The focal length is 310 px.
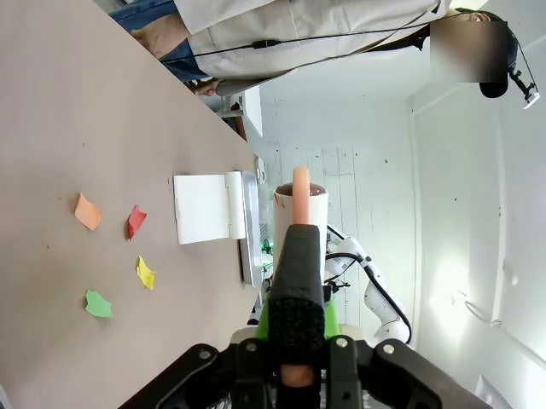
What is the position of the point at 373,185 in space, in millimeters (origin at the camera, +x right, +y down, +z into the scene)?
(1250, -295, 3729)

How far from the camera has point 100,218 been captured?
0.830 feet

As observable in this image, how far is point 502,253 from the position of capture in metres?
1.942

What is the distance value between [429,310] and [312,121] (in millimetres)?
2769

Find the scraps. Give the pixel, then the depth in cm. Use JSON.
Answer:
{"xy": [136, 221], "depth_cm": 32.2}

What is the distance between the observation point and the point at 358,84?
129.52 inches

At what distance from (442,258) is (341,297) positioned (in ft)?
4.284

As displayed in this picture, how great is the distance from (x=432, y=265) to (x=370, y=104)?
212.3cm

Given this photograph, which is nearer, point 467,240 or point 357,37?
point 357,37

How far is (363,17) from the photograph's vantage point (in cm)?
58.5

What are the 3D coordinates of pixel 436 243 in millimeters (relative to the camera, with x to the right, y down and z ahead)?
(1836, 386, 3146)

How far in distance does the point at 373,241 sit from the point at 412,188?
0.840m

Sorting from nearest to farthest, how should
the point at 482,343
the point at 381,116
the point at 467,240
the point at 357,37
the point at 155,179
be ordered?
the point at 155,179 → the point at 357,37 → the point at 482,343 → the point at 467,240 → the point at 381,116

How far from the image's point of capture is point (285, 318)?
10.1cm

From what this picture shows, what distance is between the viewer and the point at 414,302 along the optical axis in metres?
3.705

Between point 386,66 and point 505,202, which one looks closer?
point 505,202

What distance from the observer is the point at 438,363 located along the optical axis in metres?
2.946

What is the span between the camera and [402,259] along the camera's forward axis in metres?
3.708
